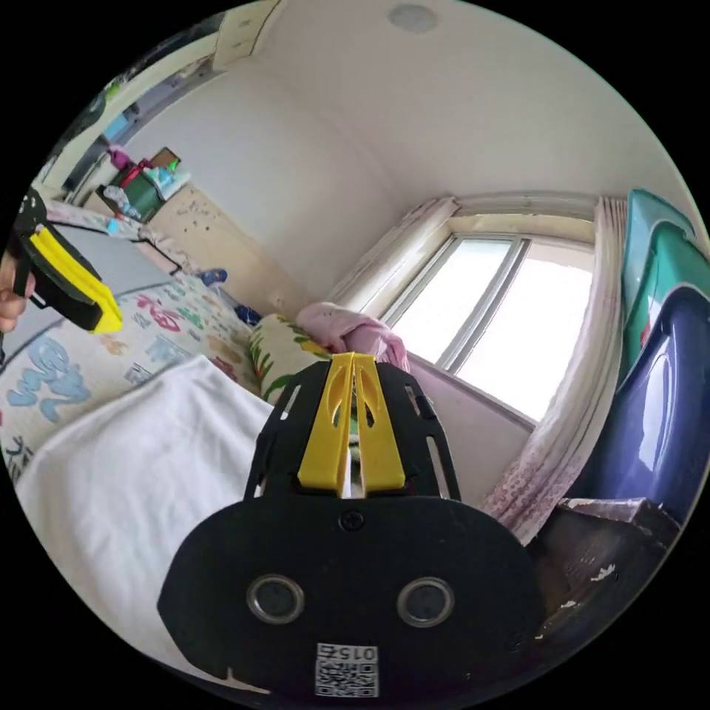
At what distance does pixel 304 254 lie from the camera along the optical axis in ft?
8.164

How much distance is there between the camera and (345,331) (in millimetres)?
865

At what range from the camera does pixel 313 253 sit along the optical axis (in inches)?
100.12

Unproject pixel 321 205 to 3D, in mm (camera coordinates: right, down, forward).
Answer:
(-454, -2062, 2337)

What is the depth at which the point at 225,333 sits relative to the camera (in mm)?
1134

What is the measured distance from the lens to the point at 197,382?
279mm

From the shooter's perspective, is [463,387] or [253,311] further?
[253,311]

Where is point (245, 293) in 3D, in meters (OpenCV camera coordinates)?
(-1.299, -0.789, 2.208)

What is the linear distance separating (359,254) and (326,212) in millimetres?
764

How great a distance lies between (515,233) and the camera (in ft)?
6.000

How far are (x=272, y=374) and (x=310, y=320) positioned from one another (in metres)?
0.607

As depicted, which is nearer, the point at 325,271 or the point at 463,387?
the point at 463,387

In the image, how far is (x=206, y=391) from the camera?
0.280 meters

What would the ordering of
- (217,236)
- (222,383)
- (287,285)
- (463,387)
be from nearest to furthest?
(222,383) < (463,387) < (217,236) < (287,285)

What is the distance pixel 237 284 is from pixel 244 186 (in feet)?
4.088

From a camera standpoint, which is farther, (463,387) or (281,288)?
(281,288)

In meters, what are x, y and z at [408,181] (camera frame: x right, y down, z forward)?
(0.854, -2.865, 2.590)

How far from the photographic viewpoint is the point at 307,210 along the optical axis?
7.493 feet

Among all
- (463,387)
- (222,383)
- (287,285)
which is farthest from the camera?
(287,285)

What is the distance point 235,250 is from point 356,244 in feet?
5.370

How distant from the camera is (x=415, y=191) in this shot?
2680mm

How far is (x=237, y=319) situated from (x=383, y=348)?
58.78 inches

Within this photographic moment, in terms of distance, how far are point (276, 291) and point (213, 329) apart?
1.599 metres
